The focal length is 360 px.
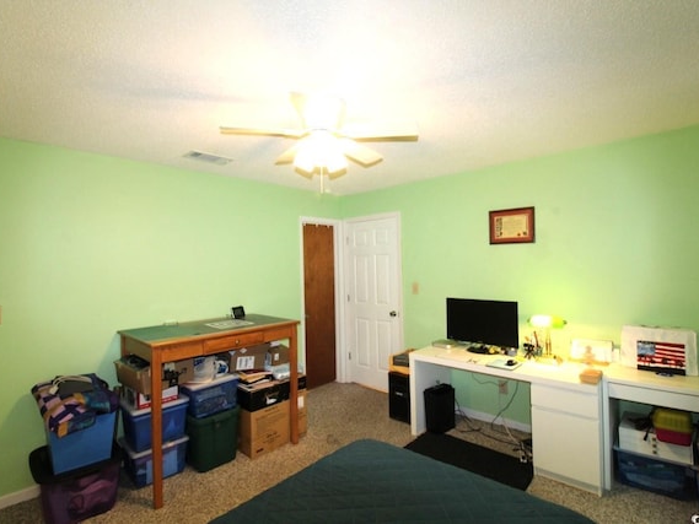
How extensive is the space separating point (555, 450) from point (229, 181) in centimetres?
349

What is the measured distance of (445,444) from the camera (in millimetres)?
3098

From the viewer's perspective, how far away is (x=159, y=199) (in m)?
3.07

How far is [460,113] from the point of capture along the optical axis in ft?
7.23

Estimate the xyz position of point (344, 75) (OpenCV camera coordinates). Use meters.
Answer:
(-0.03, -0.88, 1.72)

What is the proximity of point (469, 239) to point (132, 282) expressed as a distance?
10.0 feet

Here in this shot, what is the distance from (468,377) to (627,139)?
240cm

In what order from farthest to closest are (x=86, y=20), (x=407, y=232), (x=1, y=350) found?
1. (x=407, y=232)
2. (x=1, y=350)
3. (x=86, y=20)

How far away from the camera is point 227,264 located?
11.6 feet

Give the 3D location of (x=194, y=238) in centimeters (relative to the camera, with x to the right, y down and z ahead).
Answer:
(-142, -21, 329)

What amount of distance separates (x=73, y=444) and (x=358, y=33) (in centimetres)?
274

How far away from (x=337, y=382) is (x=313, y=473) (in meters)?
2.93

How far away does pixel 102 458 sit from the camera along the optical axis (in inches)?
89.0

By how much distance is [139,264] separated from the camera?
9.67 ft

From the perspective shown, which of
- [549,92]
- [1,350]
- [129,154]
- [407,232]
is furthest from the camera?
[407,232]

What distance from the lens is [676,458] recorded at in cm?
234

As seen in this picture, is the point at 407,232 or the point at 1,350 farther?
the point at 407,232

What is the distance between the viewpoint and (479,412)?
3589 mm

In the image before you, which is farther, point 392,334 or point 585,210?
point 392,334

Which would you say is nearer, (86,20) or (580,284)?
(86,20)

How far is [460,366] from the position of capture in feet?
9.83

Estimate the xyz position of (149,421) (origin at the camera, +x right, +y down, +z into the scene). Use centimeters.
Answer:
(-142, 113, 254)

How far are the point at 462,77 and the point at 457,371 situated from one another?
9.35 feet
